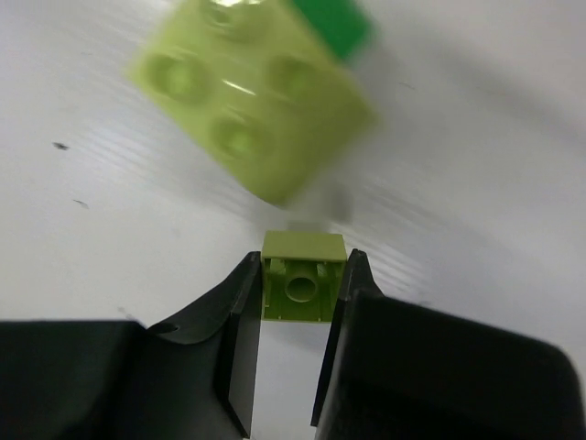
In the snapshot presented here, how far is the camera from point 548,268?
173 millimetres

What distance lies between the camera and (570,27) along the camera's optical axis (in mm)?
130

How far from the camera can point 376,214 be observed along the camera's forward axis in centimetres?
16.3

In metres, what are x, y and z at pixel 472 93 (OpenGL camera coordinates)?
(0.070, 0.051, -0.140)

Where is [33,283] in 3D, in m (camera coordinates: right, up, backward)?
(-0.134, -0.031, -0.183)

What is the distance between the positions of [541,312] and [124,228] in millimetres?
213

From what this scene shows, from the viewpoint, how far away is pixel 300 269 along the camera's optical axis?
0.457 ft

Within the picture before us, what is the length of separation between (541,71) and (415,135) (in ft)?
0.17

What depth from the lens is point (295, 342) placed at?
0.20 meters

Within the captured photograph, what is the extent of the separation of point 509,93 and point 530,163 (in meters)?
0.03

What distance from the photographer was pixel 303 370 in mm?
205

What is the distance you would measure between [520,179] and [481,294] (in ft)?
0.20

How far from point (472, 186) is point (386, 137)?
0.04 m

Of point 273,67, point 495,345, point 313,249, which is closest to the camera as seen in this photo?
point 495,345

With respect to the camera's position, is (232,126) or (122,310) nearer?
(232,126)

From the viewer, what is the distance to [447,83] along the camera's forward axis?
13.9 cm

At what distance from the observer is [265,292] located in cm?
14.1

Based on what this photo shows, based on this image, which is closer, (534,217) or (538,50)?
(538,50)

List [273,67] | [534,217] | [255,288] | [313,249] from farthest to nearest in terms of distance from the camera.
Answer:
[534,217] > [313,249] > [255,288] > [273,67]

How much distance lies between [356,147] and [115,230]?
0.385 ft

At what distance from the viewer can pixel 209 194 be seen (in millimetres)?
161

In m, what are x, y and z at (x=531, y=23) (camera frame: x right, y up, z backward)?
(0.087, 0.073, -0.130)
